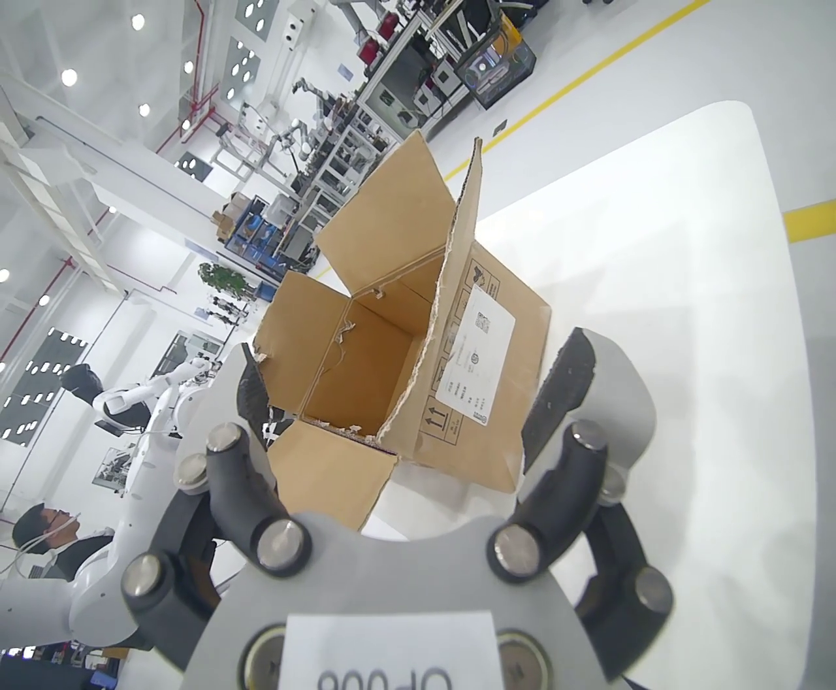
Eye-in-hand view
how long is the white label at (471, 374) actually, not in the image 12.3 centimetres
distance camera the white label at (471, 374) 30.8 centimetres
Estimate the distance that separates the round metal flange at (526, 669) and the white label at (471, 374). 26.8 centimetres
